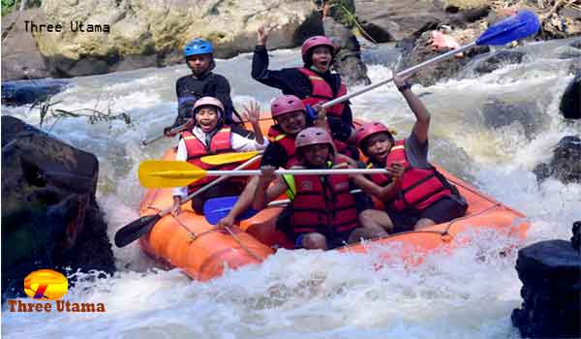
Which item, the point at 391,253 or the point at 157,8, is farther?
the point at 157,8

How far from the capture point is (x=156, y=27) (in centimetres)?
2344

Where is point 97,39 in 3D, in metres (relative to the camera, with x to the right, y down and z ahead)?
(-2.79, -1.88, 22.97)

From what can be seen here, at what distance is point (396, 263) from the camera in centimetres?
771

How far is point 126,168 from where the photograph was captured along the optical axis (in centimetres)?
1287

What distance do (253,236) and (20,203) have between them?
1.31 meters

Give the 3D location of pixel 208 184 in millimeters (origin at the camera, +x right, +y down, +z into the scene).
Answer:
(-485, 89, 9430)

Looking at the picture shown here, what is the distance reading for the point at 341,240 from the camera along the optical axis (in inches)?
324

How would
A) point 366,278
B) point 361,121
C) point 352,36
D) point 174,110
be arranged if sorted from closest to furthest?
point 366,278
point 361,121
point 174,110
point 352,36

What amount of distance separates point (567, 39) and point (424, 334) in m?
15.4

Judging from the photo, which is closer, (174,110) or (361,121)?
(361,121)

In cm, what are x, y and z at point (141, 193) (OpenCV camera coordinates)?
(-112, 18, 1198)

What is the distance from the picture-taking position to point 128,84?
20594mm

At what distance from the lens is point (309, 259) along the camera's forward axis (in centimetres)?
773

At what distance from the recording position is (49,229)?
8758mm

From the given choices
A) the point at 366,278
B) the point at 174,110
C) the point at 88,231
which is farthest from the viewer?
the point at 174,110

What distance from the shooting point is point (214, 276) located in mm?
8180

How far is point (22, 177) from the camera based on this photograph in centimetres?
868

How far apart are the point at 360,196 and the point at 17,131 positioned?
2046 mm

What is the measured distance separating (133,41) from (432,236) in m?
15.7

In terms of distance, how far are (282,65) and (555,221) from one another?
1272 centimetres

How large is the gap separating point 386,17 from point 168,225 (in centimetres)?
1730

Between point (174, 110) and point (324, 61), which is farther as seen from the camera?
point (174, 110)
